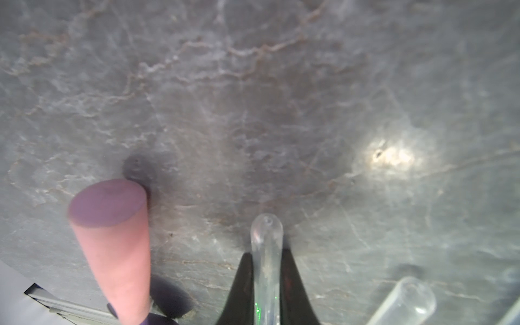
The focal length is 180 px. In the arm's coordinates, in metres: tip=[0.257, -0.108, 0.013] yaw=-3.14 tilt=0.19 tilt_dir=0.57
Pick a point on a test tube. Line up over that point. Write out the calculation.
Test tube: at (266, 227)
Spot straight below the gripper: (263, 258)
Error right in the image ≈ 0.002 m
Error up in the image ≈ 0.025 m
Image right, in the arm's axes = (cos(yaw), sin(yaw)) = (cos(-3.14), sin(-3.14)) = (-1.000, -0.002)
Image up, in the arm's axes = (-sin(yaw), cos(yaw)) = (0.002, -1.000)
Move = error right * image right + error up * image up = 0.002 * (-1.000, -0.002) + 0.025 * (0.002, -1.000) = (-0.002, -0.025) m
New position = tip + move = (0.257, -0.108) + (-0.002, -0.025) = (0.255, -0.133) m
Length of the move = sqrt((-0.002)^2 + (-0.025)^2) = 0.025 m
Lined up to begin with (within 0.02 m)? 0.025 >= 0.02, so no
